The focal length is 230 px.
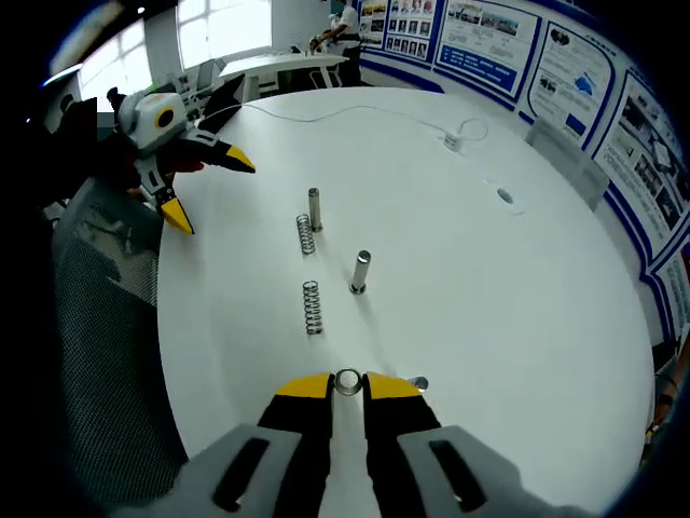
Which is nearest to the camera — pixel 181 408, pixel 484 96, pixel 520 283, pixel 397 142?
pixel 181 408

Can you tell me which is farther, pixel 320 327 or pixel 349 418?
pixel 320 327

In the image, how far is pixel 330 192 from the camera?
0.312 m

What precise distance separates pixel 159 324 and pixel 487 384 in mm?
375

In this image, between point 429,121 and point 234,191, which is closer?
point 234,191

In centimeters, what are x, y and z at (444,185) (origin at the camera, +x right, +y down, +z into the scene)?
(16.3, -13.9, 34.7)

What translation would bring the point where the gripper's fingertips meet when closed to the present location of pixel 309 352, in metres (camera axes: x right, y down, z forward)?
(-0.040, 0.018, 0.073)

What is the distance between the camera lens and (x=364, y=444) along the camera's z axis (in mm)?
155

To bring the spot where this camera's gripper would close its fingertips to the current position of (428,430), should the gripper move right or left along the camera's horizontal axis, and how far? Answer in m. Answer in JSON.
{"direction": "right", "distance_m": 0.020}

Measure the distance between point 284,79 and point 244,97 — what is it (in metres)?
1.316

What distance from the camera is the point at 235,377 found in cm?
17.8

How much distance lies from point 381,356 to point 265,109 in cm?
68.1

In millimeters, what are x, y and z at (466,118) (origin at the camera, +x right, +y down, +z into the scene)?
(417, -527, 602)

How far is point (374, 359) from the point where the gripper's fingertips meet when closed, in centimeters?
8.0

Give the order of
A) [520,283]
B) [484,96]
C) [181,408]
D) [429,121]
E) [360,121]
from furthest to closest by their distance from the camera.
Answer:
[484,96]
[429,121]
[360,121]
[520,283]
[181,408]

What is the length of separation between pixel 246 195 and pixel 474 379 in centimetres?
37.7

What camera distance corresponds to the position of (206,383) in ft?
0.555

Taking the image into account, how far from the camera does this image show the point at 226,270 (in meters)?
0.236

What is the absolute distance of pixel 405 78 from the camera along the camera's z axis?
2266mm

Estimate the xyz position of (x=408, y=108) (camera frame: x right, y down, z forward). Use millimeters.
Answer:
(181, -484, 558)

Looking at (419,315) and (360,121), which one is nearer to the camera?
(419,315)

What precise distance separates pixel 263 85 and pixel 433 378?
4830mm

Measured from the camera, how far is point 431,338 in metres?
0.212

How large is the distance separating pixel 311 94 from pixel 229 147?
0.552 meters

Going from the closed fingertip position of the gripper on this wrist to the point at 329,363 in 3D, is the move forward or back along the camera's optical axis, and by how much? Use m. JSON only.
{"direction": "forward", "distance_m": 0.069}

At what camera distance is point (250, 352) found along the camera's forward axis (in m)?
0.192

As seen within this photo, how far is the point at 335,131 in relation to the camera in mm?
425
